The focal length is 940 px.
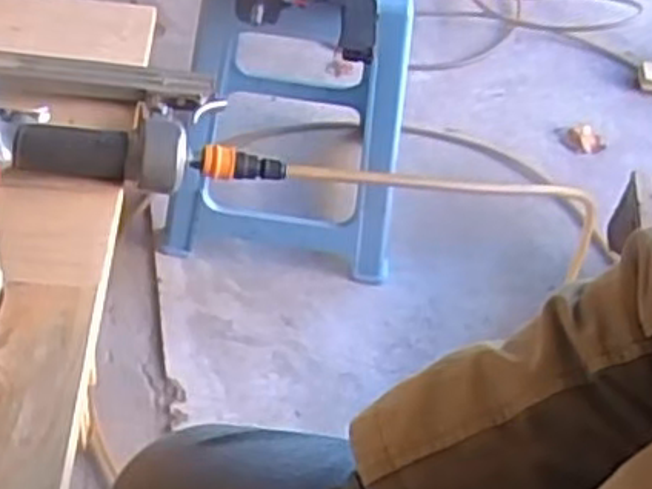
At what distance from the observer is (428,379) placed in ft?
1.72

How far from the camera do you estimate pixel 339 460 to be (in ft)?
2.10

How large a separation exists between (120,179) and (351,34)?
1.824 feet

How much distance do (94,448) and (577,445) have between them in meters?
0.89

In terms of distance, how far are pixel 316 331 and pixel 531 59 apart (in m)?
0.91

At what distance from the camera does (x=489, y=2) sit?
2.09 metres

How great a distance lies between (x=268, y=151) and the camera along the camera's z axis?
1.67 m

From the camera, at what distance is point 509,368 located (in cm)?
50.2

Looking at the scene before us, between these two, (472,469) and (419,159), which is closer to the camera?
(472,469)

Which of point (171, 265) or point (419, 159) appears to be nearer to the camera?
point (171, 265)

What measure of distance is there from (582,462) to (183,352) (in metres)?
0.93

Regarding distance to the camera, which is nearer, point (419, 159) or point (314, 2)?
point (314, 2)

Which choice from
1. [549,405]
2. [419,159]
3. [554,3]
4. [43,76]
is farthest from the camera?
[554,3]

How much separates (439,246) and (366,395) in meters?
0.32

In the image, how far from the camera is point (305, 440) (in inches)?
26.70

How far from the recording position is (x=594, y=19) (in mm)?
2089

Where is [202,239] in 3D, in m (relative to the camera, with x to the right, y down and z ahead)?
(-0.195, -0.009, 1.462)

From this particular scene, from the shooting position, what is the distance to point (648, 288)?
45.2 centimetres

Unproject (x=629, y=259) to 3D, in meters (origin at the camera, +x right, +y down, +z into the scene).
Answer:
(0.155, 0.007, 0.493)

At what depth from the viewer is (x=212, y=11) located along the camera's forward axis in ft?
4.09

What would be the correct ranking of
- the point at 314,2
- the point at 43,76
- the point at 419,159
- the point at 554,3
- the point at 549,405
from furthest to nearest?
the point at 554,3, the point at 419,159, the point at 314,2, the point at 43,76, the point at 549,405

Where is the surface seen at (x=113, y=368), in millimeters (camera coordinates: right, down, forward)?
(-304, 176, 1326)

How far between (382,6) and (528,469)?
0.83m
